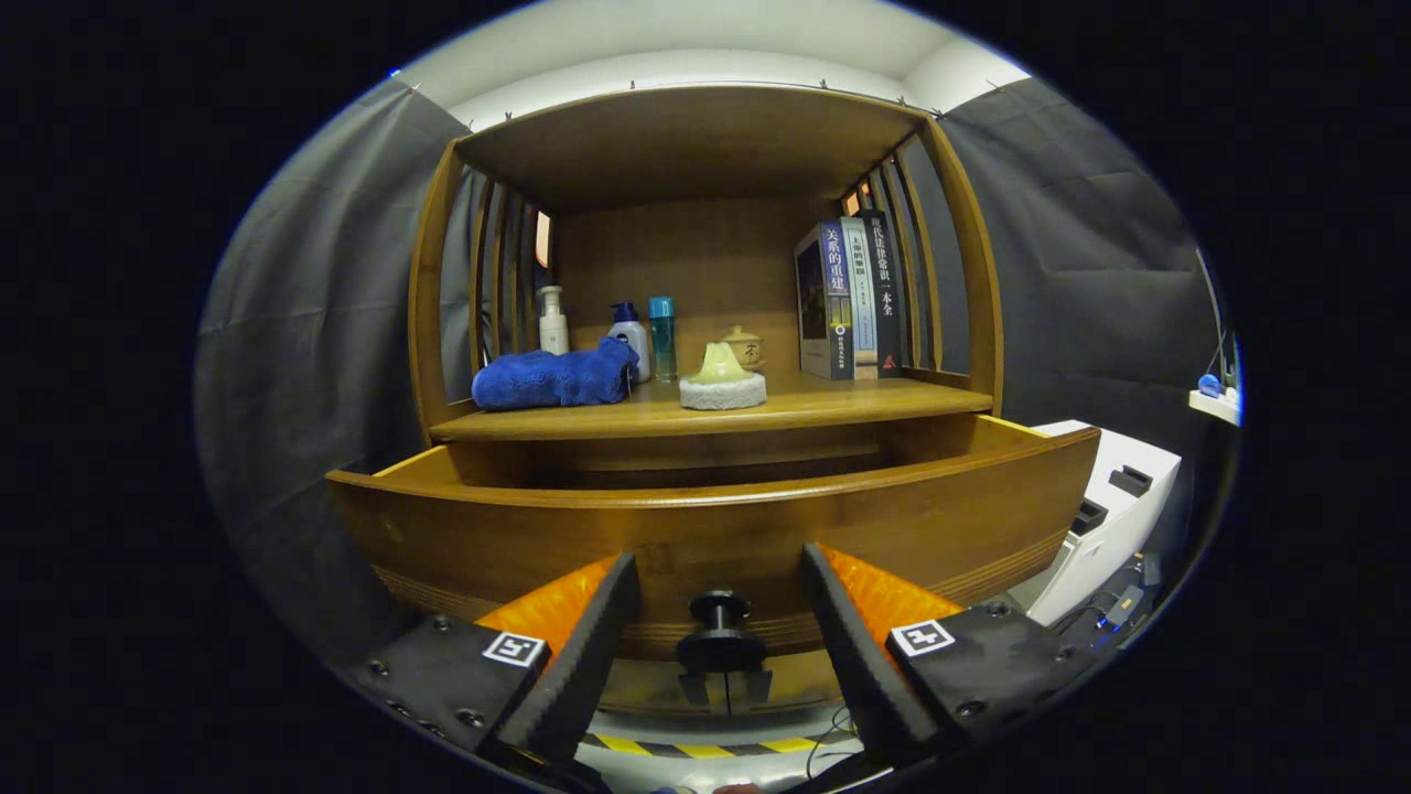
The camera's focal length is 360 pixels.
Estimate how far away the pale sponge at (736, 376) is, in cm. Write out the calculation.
Actual size ≈ 6.4 cm
Opposite edges: (691, 376), (762, 376)
Size in the image = 762 - 691 = 71 px
Depth = focal length × actual size / size in the image = 360 × 6.4 / 71 = 32.5 cm
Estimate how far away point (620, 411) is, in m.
0.329
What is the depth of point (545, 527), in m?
0.141
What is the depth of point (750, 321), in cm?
63.5
